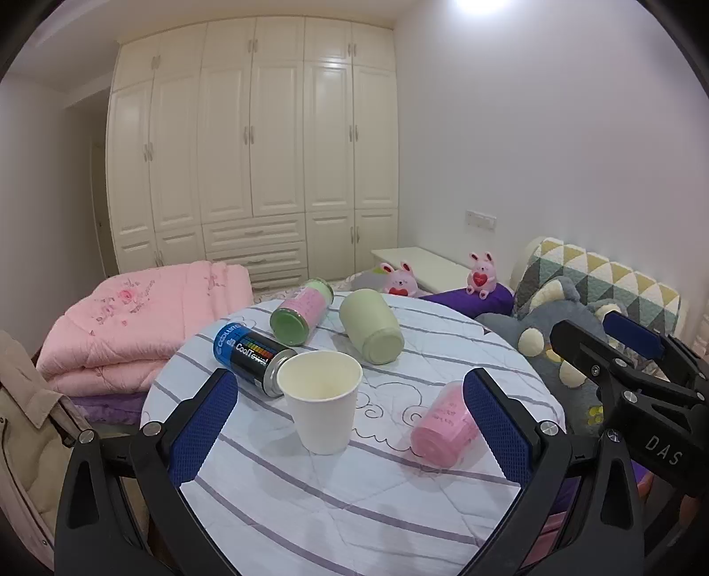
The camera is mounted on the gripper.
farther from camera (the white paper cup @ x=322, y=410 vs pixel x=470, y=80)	Pixel x=470, y=80.
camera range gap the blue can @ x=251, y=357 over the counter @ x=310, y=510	12.7 cm.
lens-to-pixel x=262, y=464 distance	21.6 cm.
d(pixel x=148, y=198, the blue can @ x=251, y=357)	197.9 cm.
